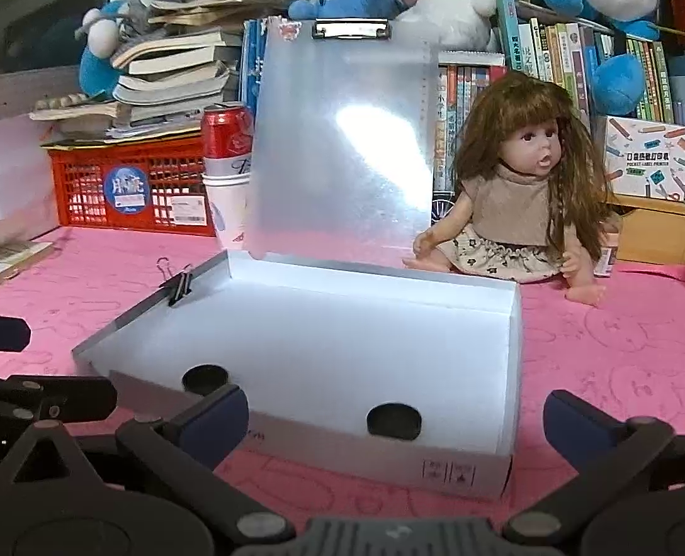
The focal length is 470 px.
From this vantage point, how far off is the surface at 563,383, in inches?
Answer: ~12.5 inches.
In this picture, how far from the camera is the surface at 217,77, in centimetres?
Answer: ~57.6 centimetres.
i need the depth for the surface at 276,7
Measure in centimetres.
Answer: ~58.3 centimetres.
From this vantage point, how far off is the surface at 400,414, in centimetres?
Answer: ~28.4 centimetres.
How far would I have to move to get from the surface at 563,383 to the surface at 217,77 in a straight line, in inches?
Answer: ~21.6 inches.
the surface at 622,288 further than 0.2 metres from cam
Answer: Yes.
